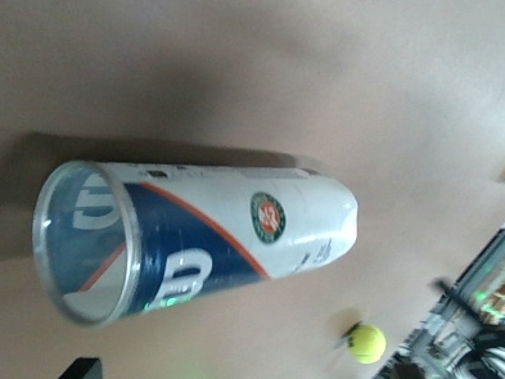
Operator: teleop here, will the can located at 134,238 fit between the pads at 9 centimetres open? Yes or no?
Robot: yes
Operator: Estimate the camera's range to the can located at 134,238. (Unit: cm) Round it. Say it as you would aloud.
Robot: twenty centimetres
